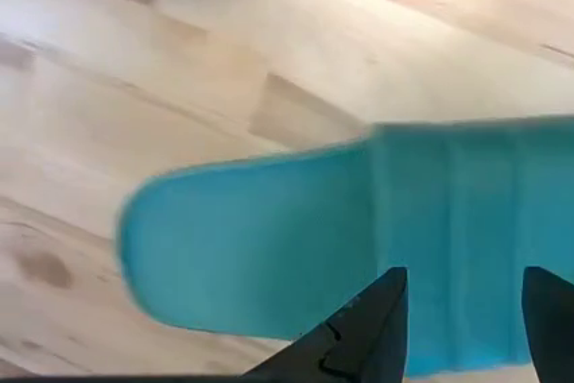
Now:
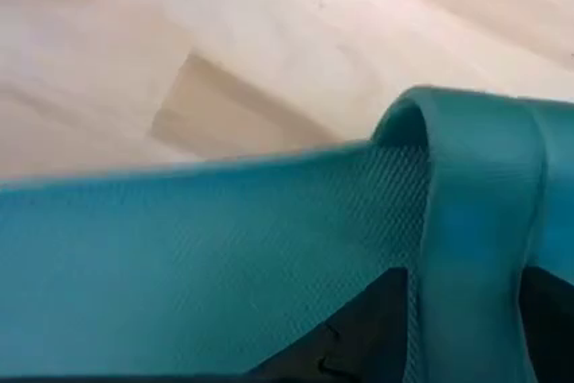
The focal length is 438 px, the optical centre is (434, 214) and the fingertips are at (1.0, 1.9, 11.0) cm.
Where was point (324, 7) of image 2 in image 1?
[356, 30]
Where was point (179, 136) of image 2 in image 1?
[266, 130]
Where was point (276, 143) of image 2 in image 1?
[329, 132]
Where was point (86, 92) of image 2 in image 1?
[210, 103]
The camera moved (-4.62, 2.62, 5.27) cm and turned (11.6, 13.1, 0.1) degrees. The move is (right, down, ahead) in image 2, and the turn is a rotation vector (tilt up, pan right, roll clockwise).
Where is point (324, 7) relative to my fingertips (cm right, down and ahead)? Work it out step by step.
Same point in image 1: (356, 30)
Lens distortion: small
Without the rotation = (356, 30) rotated by (-11.6, -13.1, -0.1) degrees = (254, 119)
Shift in y = 119 − 7 = 112 px
Pixels from centre = 119 − 214 = -95 px
Depth = (focal length × move down − pixels from centre × move ahead) / shift = (438 × 2.62 − (-95) × 5.27) / 112 = (1147.56 − (-500.65)) / 112 = 1648.21 / 112 = 14.7 cm
Right of the camera = (x − centre x) × depth / focal length = (324 − 434) × 14.7 / 438 = -3.7 cm
Down from the camera = (y − centre y) × depth / focal length = (7 − 214) × 14.7 / 438 = -6.9 cm
From the fingertips = (right, down, depth) − fingertips = (-3.7, -6.9, 14.7) − (1.0, 1.9, 11.0) = (-4.7, -8.8, 3.7) cm
Would the fingertips close on that exact spot? no
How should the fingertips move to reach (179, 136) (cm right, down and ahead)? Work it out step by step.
Same point in image 1: (266, 130)
Lens distortion: small
Without the rotation = (266, 130) rotated by (-11.6, -13.1, -0.1) degrees = (142, 216)
Shift in y = 216 − 136 = 80 px
Pixels from centre = 216 − 214 = 2 px
Depth = (focal length × move down − pixels from centre × move ahead) / shift = (438 × 2.62 − 2 × 5.27) / 80 = (1147.56 − 10.54) / 80 = 1137.02 / 80 = 14.2 cm
Right of the camera = (x − centre x) × depth / focal length = (179 − 434) × 14.2 / 438 = -8.3 cm
Down from the camera = (y − centre y) × depth / focal length = (136 − 214) × 14.2 / 438 = -2.5 cm
From the fingertips = (right, down, depth) − fingertips = (-8.3, -2.5, 14.2) − (1.0, 1.9, 11.0) = (-9.3, -4.4, 3.2) cm
Would the fingertips close on that exact spot? no
